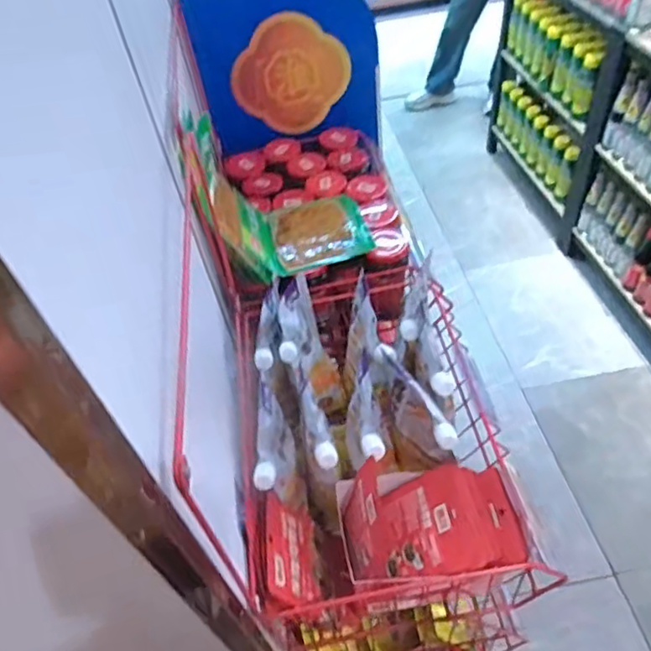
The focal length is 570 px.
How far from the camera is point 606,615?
134.8cm

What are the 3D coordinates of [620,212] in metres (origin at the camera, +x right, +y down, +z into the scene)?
(0.936, -0.358, 1.805)

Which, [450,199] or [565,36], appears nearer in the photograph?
[565,36]

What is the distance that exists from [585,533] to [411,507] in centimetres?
114.5

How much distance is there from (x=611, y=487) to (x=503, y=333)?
61.9cm

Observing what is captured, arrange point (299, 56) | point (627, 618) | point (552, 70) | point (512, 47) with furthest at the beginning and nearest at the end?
point (512, 47), point (552, 70), point (627, 618), point (299, 56)

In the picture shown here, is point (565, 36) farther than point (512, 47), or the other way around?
point (512, 47)

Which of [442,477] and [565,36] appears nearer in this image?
[442,477]

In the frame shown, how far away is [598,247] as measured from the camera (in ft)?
6.398

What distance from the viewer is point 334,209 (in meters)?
0.828

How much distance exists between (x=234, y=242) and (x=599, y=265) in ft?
5.448

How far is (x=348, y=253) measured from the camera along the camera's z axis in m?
0.761

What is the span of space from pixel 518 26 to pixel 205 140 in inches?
73.31

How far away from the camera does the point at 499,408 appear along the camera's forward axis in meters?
1.907

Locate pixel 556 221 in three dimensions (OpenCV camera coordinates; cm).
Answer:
(88.4, -39.9, 217.4)

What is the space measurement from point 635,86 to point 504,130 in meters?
0.825

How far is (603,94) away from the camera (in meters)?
1.746

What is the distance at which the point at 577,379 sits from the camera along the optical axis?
177.3 centimetres

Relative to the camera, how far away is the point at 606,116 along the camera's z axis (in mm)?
1756

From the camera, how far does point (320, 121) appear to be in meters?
0.978

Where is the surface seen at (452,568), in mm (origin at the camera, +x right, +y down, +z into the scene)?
(119, 227, 531)

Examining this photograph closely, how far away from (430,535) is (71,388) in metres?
0.423

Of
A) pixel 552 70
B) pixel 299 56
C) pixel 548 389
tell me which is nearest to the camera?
pixel 299 56
